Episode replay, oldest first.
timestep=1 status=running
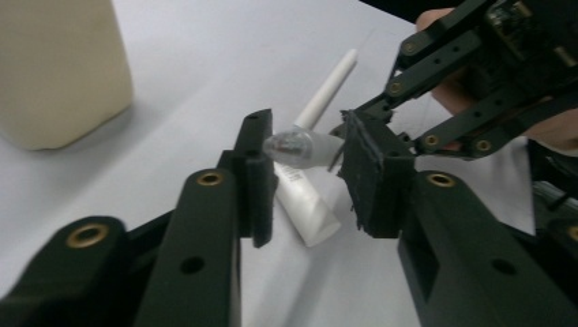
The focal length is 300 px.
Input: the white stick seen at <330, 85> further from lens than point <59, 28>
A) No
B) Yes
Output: B)
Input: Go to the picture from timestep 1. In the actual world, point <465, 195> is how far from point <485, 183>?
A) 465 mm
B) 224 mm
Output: B)
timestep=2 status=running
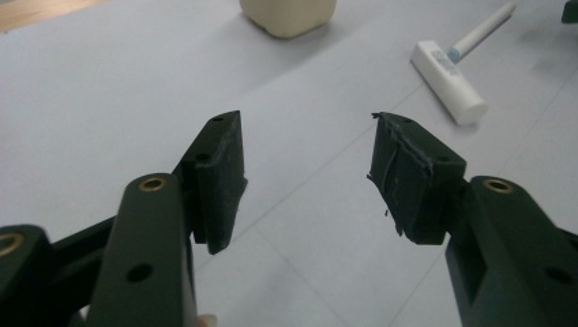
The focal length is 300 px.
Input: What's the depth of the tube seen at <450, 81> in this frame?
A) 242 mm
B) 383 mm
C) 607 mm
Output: A)
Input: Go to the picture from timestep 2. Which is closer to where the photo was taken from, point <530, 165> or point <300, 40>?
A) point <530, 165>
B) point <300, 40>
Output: A)
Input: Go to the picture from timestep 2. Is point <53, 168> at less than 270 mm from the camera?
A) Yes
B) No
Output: A)
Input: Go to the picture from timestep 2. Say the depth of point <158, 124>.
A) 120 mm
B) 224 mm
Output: B)
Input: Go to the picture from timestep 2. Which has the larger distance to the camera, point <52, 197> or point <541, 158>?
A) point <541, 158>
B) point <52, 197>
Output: A)
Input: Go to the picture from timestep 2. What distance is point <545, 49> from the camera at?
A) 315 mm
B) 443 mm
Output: A)
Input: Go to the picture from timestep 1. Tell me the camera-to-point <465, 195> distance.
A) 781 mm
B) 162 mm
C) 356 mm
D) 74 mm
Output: D)
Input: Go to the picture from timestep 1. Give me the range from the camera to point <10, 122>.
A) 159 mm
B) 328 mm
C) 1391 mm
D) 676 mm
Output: A)
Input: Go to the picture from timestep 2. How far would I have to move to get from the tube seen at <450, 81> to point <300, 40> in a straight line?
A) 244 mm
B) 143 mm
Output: B)
